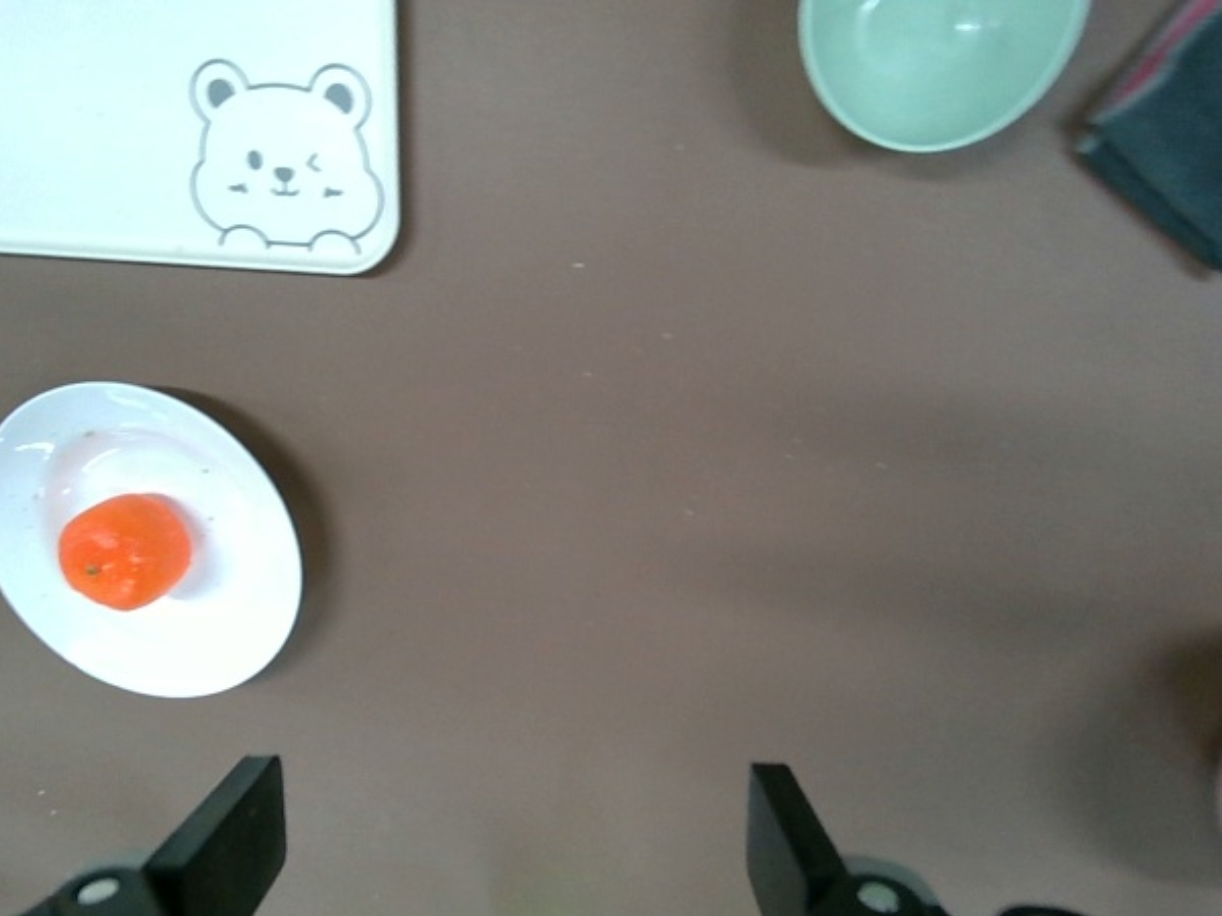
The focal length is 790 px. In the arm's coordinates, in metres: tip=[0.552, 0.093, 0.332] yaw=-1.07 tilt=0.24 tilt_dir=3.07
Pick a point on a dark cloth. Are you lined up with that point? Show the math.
Dark cloth: pixel (1165, 127)
Spot straight below the gripper: (622, 419)
Gap right in the image ≈ 0.265 m
Gap up in the image ≈ 0.155 m
Image right, in the arm's axes = (cos(yaw), sin(yaw)) = (cos(-1.07), sin(-1.07)) = (0.480, -0.877)
Image up, in the arm's axes = (-sin(yaw), cos(yaw)) = (0.877, 0.480)
Move = gap right × image right + gap up × image up = 0.265 × (0.480, -0.877) + 0.155 × (0.877, 0.480) = (0.263, -0.158) m
New position = tip + move = (0.552, 0.093) + (0.263, -0.158) = (0.815, -0.065) m
Distance to move = √(0.263² + (-0.158)²) = 0.307 m
Lined up (within 0.02 m)? 0.307 ≥ 0.02, so no
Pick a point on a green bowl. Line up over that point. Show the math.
Green bowl: pixel (943, 66)
Spot straight below the gripper: (622, 419)
Gap right in the image ≈ 0.160 m
Gap up in the image ≈ 0.187 m
Image right, in the arm's axes = (cos(yaw), sin(yaw)) = (cos(-1.07), sin(-1.07)) = (0.480, -0.877)
Image up, in the arm's axes = (-sin(yaw), cos(yaw)) = (0.877, 0.480)
Move = gap right × image right + gap up × image up = 0.160 × (0.480, -0.877) + 0.187 × (0.877, 0.480) = (0.241, -0.051) m
New position = tip + move = (0.552, 0.093) + (0.241, -0.051) = (0.793, 0.042) m
Distance to move = √(0.241² + (-0.051)²) = 0.246 m
Lined up before the move (within 0.02 m)? 0.246 ≥ 0.02, so no
